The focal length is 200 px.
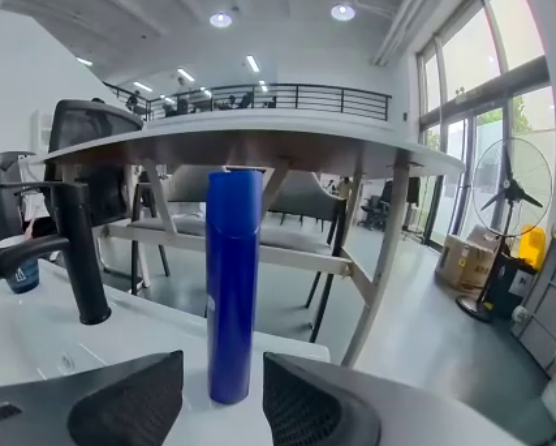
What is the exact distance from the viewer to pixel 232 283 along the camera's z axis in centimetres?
10.0

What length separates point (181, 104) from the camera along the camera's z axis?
217.37 inches

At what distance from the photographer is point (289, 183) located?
97.5cm

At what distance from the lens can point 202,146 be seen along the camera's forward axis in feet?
1.367

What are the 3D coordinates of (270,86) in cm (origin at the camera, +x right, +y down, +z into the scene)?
(-4.8, -382.3, 519.9)

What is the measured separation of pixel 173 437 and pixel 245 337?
0.344 feet

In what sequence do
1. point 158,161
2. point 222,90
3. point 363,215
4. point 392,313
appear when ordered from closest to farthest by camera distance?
point 158,161, point 392,313, point 363,215, point 222,90

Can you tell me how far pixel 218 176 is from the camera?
0.302 ft

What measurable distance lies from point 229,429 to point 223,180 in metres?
0.179

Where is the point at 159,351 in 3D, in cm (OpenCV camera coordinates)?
(-11.9, 13.3, 15.1)

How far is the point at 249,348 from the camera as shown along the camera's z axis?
11.4 cm

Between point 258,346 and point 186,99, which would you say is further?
point 186,99

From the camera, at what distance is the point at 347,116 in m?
4.938

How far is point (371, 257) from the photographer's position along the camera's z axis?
2387mm

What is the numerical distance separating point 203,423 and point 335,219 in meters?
0.878

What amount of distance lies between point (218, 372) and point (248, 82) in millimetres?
6803

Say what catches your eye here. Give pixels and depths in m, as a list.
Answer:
- tall blue bottle (235, 282): 0.100 m
- black faucet (80, 256): 0.141 m

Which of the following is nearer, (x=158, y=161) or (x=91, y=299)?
(x=91, y=299)
